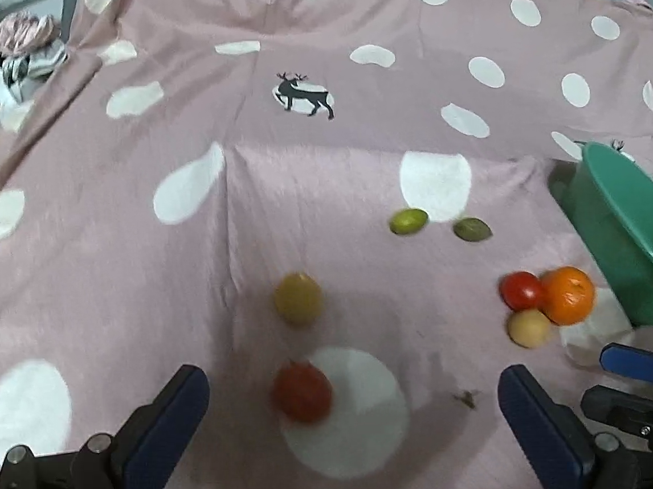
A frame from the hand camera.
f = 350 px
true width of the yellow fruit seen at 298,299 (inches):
1.1
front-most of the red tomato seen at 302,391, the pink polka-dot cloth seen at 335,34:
red tomato
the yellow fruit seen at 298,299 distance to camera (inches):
7.1
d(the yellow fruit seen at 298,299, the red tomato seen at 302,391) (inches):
2.0
